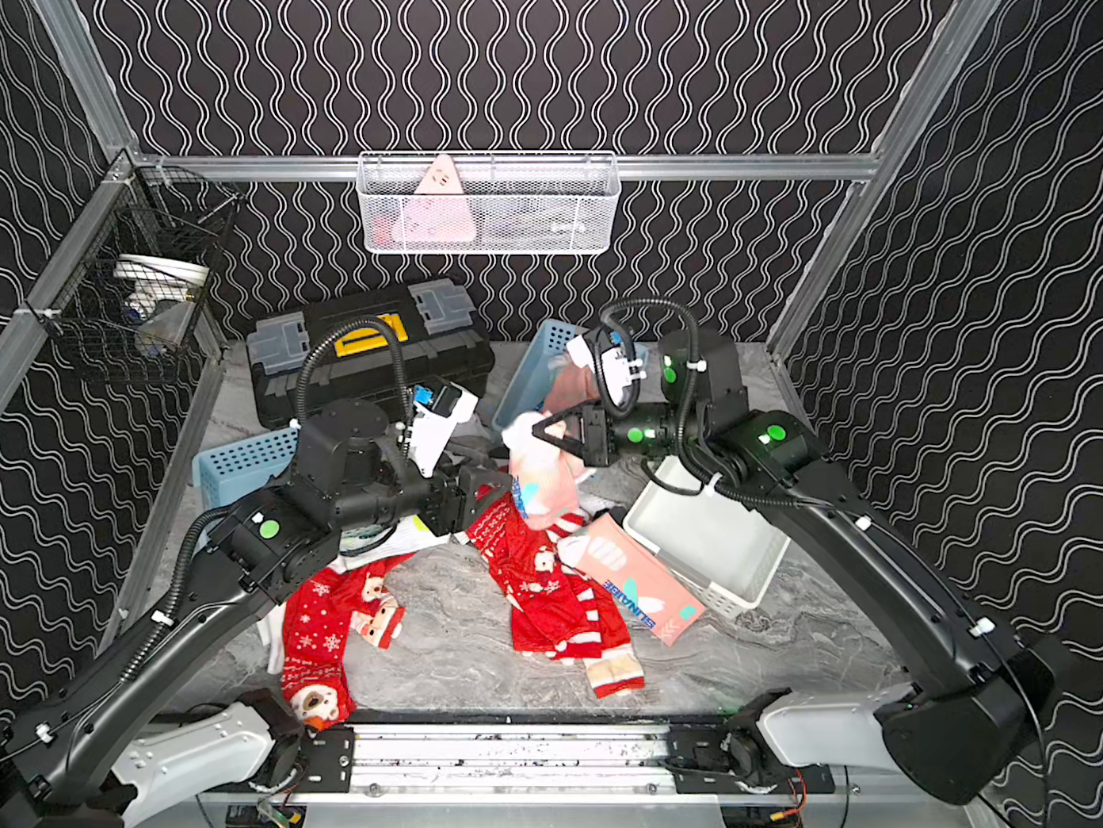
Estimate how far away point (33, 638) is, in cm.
74.7
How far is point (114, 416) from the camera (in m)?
0.919
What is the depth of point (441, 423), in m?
0.561
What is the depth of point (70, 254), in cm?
78.7
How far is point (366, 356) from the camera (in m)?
0.980
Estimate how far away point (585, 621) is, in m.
0.852
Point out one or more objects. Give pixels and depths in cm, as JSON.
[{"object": "pink sock by white basket", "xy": [629, 566], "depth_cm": 86.6}, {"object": "pink triangle card", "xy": [438, 212], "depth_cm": 88.2}]
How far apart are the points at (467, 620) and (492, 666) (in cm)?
7.4
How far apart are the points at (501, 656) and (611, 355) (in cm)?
47.7
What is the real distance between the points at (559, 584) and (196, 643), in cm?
56.6
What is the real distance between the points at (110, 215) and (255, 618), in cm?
68.3
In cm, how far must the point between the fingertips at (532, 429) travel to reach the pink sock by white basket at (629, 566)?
31.5
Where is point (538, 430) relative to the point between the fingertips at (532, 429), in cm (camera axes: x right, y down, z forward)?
0.5, 0.1, -0.9
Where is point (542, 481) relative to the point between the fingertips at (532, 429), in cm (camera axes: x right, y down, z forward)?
1.5, 6.5, 2.8
